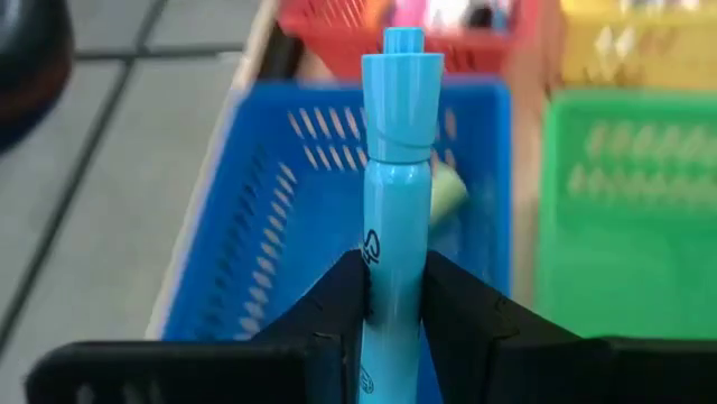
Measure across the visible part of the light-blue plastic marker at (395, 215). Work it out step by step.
Real size ≈ 1.5 cm
Opposite edges: (364, 215), (428, 216)
Size in pixels = √((428 - 364)² + (216 - 215)²) = 64 px
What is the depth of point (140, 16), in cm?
170.0
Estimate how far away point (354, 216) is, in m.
0.18
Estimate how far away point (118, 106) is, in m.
1.47
